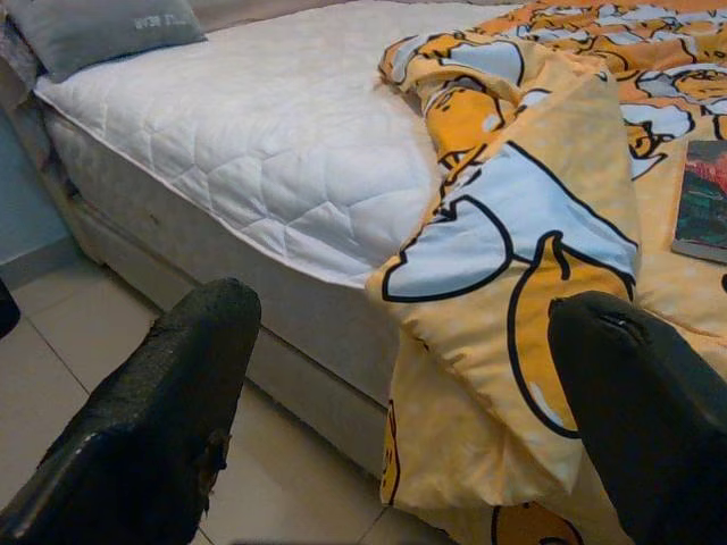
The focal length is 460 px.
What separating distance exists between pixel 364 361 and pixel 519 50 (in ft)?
1.678

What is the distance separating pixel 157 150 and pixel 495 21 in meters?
0.886

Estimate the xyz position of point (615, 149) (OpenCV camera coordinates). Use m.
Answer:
(0.250, -0.127, 0.472)

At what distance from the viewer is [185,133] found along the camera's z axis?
76.9 cm

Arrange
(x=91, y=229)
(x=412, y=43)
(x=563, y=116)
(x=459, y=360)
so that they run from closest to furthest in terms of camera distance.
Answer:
(x=459, y=360), (x=563, y=116), (x=412, y=43), (x=91, y=229)

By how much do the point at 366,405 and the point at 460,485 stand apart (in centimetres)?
31.1

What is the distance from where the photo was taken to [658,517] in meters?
0.068

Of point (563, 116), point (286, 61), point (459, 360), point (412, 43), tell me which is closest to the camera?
point (459, 360)

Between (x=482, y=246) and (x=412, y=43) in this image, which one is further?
(x=412, y=43)

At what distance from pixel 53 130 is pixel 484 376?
1.179 m

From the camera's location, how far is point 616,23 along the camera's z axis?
1.079 meters

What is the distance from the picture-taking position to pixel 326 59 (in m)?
1.017

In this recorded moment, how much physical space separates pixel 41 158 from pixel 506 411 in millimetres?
1321

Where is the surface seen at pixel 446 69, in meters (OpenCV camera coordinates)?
(0.103, -0.275, 0.622)

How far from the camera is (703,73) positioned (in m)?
0.739

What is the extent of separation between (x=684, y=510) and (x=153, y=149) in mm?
884

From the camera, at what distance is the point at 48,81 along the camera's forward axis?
1.050 metres

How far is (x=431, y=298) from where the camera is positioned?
1.329 ft

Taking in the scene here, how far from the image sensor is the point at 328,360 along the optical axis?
2.329 ft

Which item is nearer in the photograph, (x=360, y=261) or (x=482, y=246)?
(x=482, y=246)

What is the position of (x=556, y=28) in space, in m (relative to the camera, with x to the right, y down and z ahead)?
(0.419, -0.553, 1.039)

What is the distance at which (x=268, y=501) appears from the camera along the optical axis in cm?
84.1

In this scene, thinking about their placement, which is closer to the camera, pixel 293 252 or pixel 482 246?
pixel 482 246
